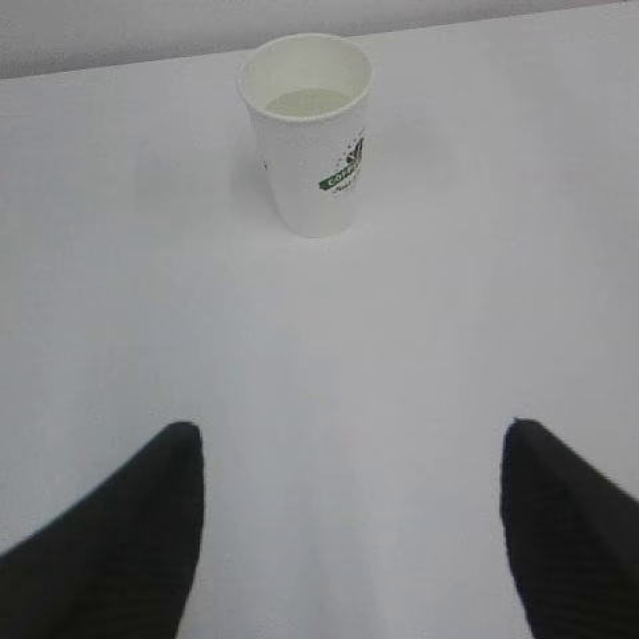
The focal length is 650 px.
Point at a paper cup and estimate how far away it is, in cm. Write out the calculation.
Pixel: (304, 85)
Opposite edges: (286, 224), (310, 35)
Span in the image = sqrt((310 - 286)**2 + (224 - 35)**2) = 191 px
Real span ~ 12.8 cm
Distance from the camera = focal length * real span / span in the image = 650 * 12.8 / 191 = 43.6 cm
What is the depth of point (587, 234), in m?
0.47
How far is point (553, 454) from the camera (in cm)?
10.0
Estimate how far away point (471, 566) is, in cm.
34.0
